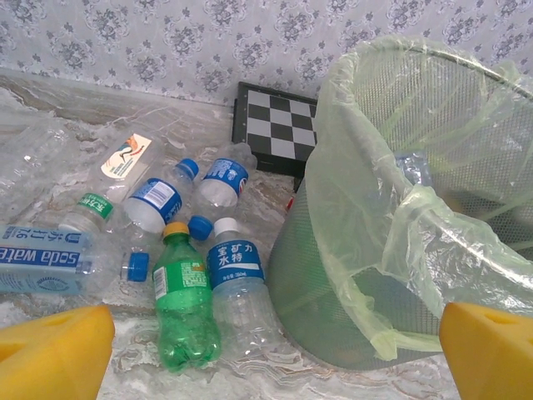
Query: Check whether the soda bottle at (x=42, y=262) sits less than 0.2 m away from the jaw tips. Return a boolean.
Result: False
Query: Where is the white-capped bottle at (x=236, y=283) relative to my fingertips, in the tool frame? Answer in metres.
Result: Left: 0.040 m / down: 0.161 m / forward: 0.210 m.
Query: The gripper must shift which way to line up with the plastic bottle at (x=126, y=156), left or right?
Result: Left.
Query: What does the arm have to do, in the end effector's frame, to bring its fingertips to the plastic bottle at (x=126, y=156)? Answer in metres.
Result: Left: 0.187 m / down: 0.055 m / forward: 0.323 m.
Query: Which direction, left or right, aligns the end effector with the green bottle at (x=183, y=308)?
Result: Left.
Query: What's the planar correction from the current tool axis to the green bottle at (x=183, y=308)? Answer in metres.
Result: Left: 0.090 m / down: 0.166 m.
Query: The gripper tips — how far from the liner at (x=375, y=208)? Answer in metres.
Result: 0.100 m.
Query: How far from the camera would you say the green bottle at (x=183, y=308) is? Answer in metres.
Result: 0.326 m.
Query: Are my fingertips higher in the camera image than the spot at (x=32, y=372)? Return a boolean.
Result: True.
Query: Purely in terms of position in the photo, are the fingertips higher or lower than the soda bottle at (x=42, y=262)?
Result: Lower.
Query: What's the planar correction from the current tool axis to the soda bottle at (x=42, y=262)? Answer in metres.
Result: Left: 0.224 m / down: 0.116 m.
